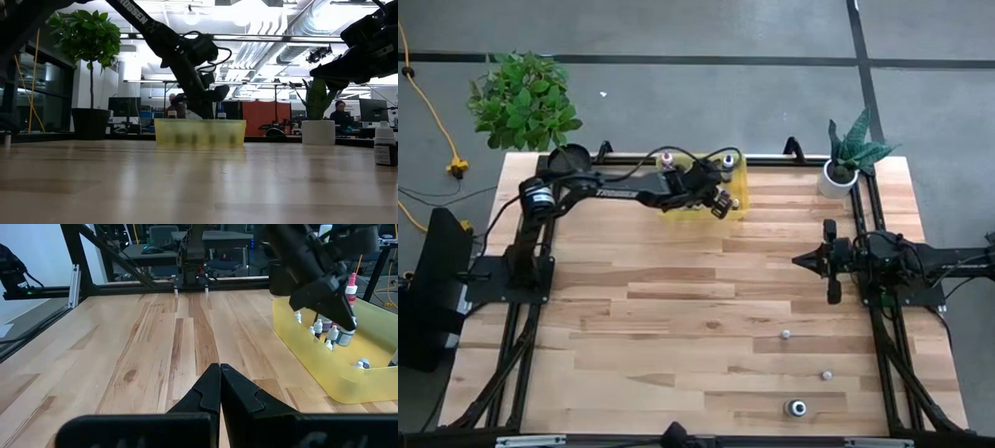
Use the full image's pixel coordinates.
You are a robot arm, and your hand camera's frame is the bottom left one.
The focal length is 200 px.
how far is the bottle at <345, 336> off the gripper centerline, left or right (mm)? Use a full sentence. The side-to-side move that centers the gripper on the bottle at <345, 336> is 229mm right.
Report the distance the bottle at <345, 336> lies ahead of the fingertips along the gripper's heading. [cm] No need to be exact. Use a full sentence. In the gripper's forward direction, the gap from the tips to the bottle at <345, 336> measures 22cm.
